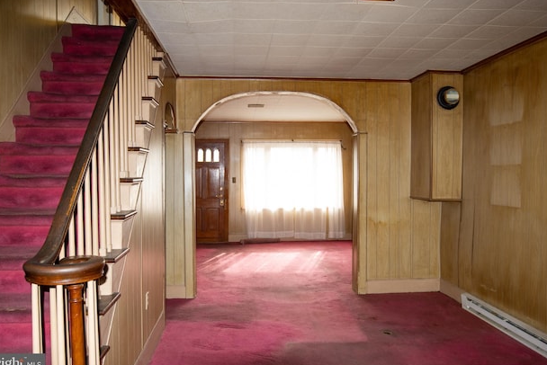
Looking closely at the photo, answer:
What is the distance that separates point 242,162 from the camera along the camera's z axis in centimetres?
912

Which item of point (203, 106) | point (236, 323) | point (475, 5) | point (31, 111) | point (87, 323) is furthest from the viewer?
point (203, 106)

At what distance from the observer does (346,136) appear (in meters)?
9.33

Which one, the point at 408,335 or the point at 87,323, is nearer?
the point at 87,323

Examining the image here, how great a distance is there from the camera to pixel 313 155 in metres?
9.18

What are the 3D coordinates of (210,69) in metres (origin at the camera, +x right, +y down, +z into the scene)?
(-0.70, -1.25, 4.65)

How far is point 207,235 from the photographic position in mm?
9102

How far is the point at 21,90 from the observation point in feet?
11.2

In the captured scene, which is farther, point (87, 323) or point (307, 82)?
point (307, 82)

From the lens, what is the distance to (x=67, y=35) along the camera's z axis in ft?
14.1

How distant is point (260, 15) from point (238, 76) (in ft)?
6.30

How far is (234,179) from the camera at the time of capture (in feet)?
30.1

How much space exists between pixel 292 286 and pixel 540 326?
9.38 feet

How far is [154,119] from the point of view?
10.9 ft

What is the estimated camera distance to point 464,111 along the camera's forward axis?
4802 millimetres

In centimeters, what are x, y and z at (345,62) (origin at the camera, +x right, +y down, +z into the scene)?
(74, -125, 438)

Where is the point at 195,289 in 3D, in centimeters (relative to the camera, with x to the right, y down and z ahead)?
(-96, 132, 516)

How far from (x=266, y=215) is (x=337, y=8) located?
654cm

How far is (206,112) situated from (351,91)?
1785 mm

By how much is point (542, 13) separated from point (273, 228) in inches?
268

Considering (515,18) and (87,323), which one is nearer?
(87,323)

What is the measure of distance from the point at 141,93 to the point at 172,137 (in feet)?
6.41

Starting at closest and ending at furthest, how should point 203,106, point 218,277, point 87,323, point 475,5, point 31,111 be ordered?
point 87,323 → point 475,5 → point 31,111 → point 203,106 → point 218,277
